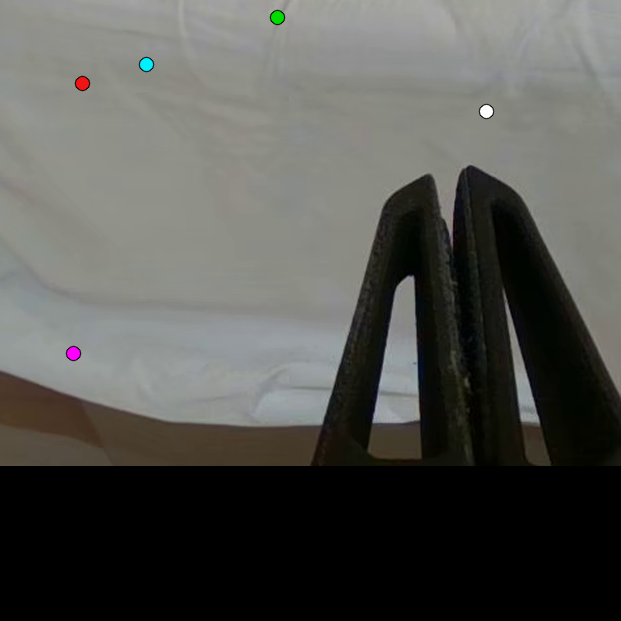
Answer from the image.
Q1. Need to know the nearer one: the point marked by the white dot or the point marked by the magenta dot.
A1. Should be the point marked by the white dot.

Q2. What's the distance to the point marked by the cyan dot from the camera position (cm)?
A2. 41.8 centimeters or so.

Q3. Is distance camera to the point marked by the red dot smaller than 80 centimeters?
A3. Yes.

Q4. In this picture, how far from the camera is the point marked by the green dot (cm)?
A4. Roughly 39.3 centimeters.

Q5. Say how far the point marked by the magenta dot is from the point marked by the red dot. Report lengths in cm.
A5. roughly 19.5 centimeters

